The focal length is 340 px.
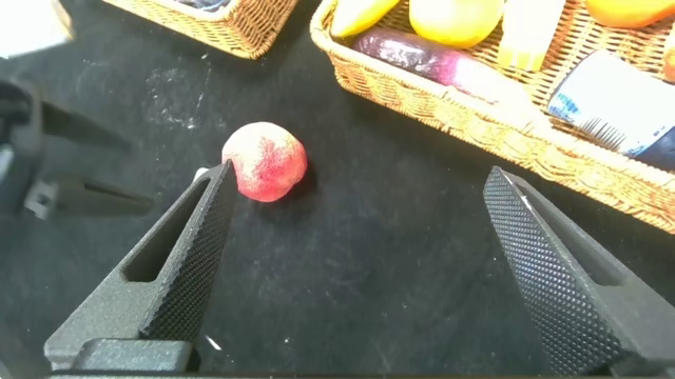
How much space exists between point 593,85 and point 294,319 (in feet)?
0.911

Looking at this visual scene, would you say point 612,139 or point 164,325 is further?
point 612,139

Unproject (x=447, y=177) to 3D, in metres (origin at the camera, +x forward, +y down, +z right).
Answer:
(0.282, -0.013, 0.093)

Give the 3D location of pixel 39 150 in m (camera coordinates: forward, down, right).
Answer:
(0.208, -0.026, -0.181)

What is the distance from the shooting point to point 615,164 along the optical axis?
0.189 meters

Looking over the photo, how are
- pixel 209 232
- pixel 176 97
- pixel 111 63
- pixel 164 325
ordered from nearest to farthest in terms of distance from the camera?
pixel 164 325
pixel 209 232
pixel 176 97
pixel 111 63

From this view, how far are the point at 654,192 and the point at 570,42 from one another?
0.142 metres

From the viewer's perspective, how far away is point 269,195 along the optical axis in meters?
0.295

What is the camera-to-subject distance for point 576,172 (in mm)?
227

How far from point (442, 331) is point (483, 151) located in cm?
14.5

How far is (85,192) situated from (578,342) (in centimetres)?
26.4

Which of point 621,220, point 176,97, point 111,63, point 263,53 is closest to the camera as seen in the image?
point 621,220

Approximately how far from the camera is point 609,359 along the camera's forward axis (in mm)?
62

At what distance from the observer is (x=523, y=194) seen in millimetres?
98

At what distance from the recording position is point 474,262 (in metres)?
0.259

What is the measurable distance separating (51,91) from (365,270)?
54.2 centimetres

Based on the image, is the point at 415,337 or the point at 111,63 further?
the point at 111,63

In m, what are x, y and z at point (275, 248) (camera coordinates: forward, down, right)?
(0.318, 0.052, -0.055)

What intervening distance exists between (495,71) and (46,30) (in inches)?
11.69

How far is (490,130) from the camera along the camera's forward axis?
243mm

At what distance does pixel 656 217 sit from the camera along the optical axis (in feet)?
0.728

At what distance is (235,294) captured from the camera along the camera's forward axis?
0.320 meters
